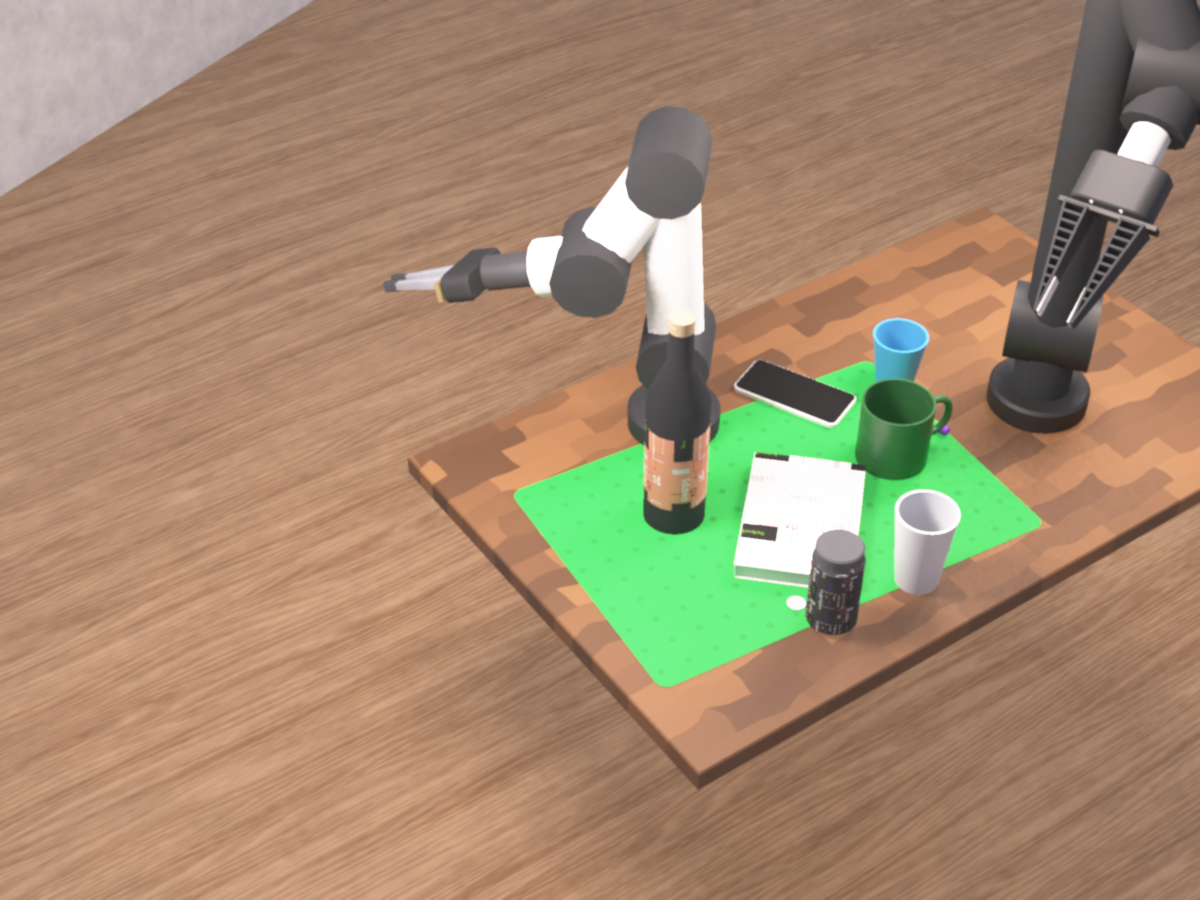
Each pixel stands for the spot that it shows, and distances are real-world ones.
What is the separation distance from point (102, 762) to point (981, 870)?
1.343 meters

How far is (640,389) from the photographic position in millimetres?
2320

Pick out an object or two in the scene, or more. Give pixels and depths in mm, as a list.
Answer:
- cup (898,349): 2387 mm
- phone (795,393): 2356 mm

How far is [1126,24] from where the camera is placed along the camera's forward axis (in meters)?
1.901

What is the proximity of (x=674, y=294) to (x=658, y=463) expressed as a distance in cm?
20.6

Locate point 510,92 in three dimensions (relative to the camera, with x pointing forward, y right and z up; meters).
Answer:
(4.287, -0.214, 0.853)

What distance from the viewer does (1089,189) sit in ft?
6.226

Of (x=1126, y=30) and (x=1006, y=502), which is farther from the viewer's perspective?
(x=1006, y=502)

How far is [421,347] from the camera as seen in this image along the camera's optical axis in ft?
11.657

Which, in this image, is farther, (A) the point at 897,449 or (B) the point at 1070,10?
(B) the point at 1070,10

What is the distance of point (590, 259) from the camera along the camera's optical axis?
2.059m

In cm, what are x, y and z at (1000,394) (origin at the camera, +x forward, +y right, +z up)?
(231.6, 51.6, 7.2)

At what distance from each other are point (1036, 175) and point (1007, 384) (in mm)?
1830

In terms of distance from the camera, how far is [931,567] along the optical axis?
6.758 ft

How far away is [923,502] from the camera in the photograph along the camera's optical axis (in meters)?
2.076

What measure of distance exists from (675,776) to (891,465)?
29.95 inches

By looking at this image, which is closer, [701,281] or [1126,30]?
[1126,30]

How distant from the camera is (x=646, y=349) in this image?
2.182m
